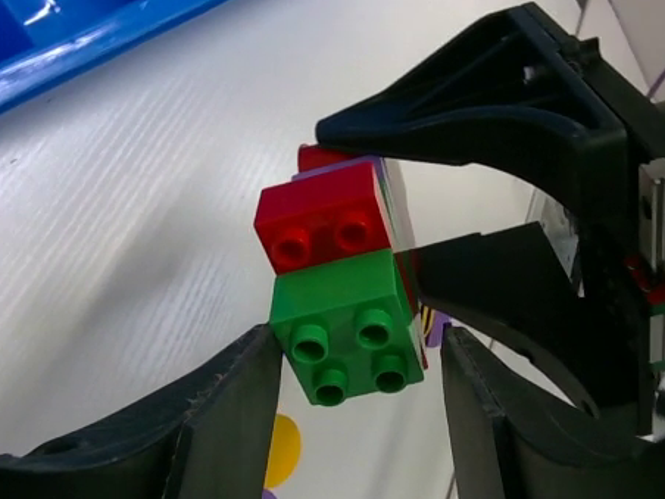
> For the log: distance between the surface at column 84, row 164 and the surface at column 350, row 6? No need to be exact. Tell me briefly.
~22 centimetres
> For the log: distance between the surface at column 208, row 485 and the surface at column 5, row 186? No need to be exact. Tell me briefly.
~22 centimetres
> For the log: distance between the surface at column 523, row 480 and the surface at column 208, row 103? No need to be exact. Tell me briefly.
~30 centimetres
> What's the camera's distance to the surface at column 350, row 6? No need to be exact. Tell me briefly.
I'd say 41 centimetres.
> How far does the camera sit from the surface at column 208, row 103? No need to be exact. Tell me briefly.
It's about 33 centimetres away.
> What depth would a depth sensor at the camera report for the surface at column 208, row 485? No need to be exact. Tell me briefly.
Somewhere near 9 centimetres.
> Who is nearer to the camera, the surface at column 5, row 186 or the surface at column 523, row 480? Tell me briefly.
The surface at column 523, row 480, by the look of it.
